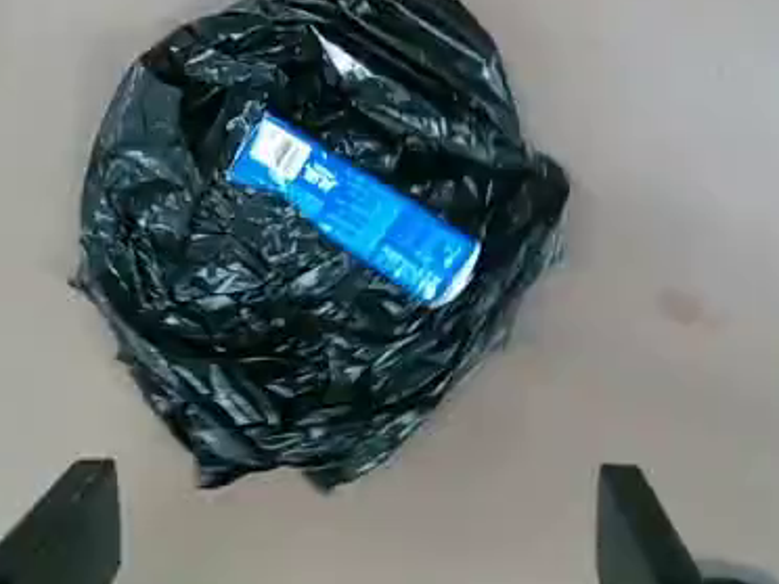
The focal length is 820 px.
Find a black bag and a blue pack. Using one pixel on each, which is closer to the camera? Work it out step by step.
Black bag: pixel (273, 348), depth ≈ 64.2 cm
Blue pack: pixel (375, 222), depth ≈ 56.4 cm
Comparison: 56.4 < 64.2
Answer: blue pack
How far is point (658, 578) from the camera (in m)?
0.106
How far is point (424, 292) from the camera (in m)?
0.581
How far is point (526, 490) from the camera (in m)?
0.701
